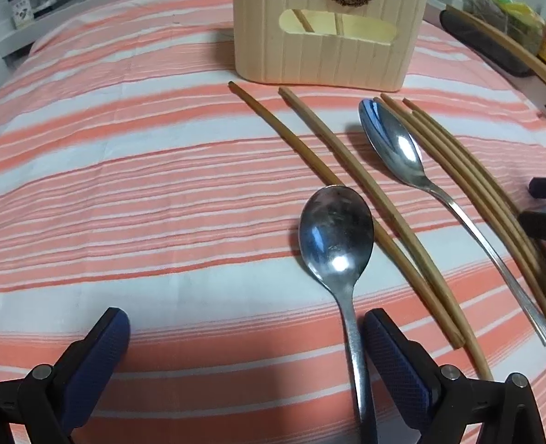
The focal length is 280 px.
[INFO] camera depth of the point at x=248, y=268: 12.3 centimetres
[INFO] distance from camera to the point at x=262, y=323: 10.9 centimetres
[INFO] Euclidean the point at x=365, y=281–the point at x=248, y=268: 5.3 centimetres
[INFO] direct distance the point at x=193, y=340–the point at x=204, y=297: 1.9 centimetres
